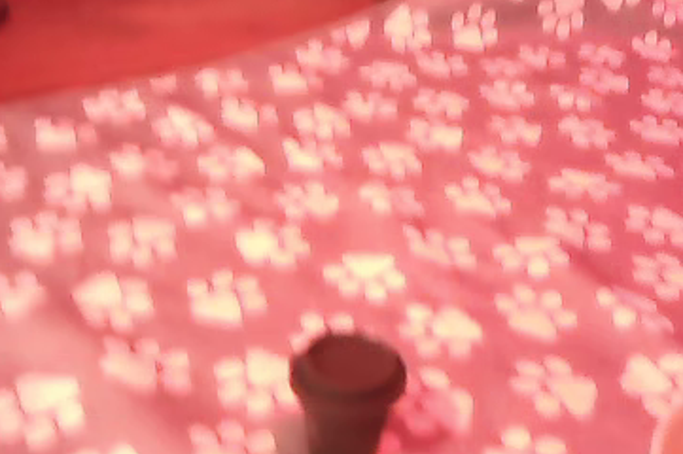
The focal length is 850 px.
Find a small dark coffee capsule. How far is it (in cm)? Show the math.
Pixel: (347, 405)
Edges: (301, 404), (394, 404)
Apparent size = 394 − 301 = 93 px
Real size ≈ 2.8 cm
Distance from the camera = focal length × real size ÷ apparent size = 850 × 2.8 ÷ 93 = 25.6 cm
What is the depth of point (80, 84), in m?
0.520
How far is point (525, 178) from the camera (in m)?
0.444
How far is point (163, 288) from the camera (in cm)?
35.7
